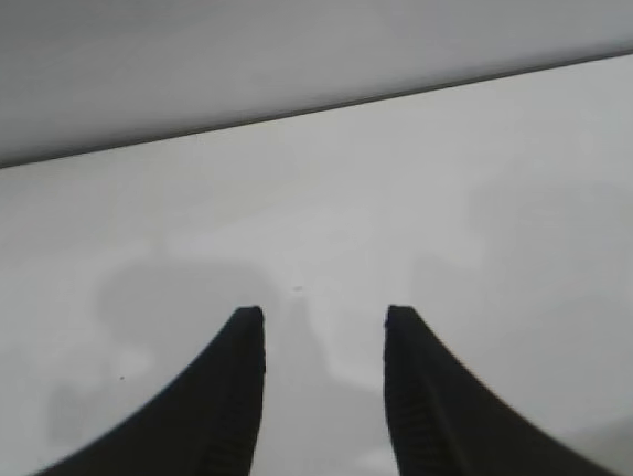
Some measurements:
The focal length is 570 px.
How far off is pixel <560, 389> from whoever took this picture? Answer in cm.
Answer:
Pixel <560, 389> sits about 28.3 centimetres away.
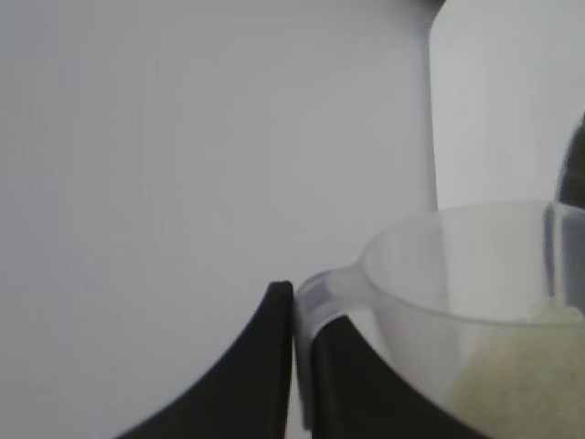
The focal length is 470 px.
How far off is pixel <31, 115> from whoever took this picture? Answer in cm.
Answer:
Pixel <31, 115> sits about 43.2 centimetres away.
